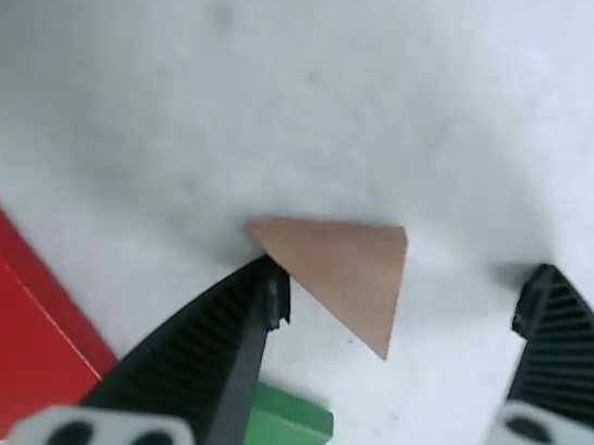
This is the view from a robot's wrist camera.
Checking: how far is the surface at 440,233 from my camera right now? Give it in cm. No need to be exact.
Around 11 centimetres.
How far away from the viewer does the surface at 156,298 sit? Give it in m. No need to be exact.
Roughly 0.13 metres.
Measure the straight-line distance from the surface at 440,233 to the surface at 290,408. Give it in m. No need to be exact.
Looks like 0.07 metres.
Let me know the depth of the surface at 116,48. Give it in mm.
I'd say 100 millimetres.
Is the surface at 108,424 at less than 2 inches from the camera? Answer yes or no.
no
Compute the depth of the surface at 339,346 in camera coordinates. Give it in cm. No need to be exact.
Estimated at 13 centimetres.
